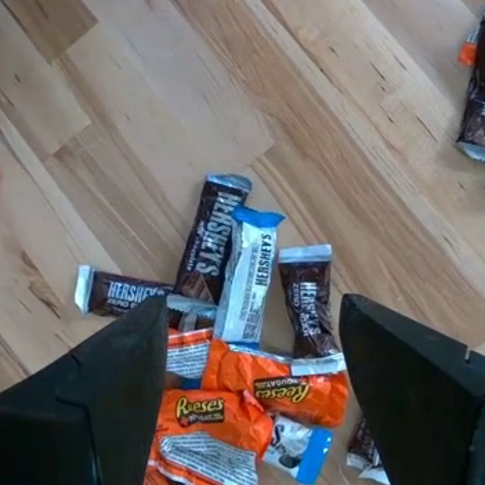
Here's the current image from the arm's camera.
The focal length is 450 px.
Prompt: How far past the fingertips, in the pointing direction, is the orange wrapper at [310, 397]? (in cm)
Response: 11.5 centimetres along the approach axis.

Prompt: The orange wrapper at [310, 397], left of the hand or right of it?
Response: Right, that's it.

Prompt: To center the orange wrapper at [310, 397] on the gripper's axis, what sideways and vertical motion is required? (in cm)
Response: Move 4.2 centimetres to the right and 12.1 centimetres down.

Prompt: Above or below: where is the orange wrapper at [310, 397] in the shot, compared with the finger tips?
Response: The orange wrapper at [310, 397] appears below the finger tips in the shot.

